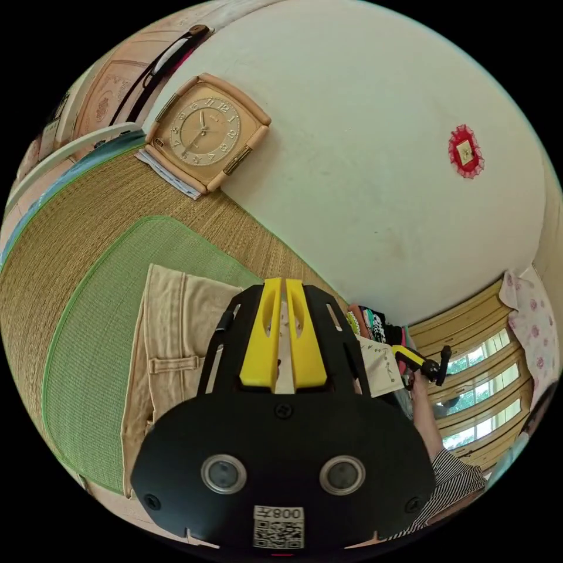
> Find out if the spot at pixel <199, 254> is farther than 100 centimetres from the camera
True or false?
false
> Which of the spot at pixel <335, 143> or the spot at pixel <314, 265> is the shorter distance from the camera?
the spot at pixel <335, 143>
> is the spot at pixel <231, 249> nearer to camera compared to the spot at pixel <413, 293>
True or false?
true
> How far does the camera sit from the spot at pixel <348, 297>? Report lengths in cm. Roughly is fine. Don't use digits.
one hundred eight centimetres
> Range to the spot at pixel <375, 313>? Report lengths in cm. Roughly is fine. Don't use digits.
ninety-seven centimetres
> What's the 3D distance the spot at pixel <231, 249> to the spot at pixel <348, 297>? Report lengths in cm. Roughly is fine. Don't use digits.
eighty-six centimetres
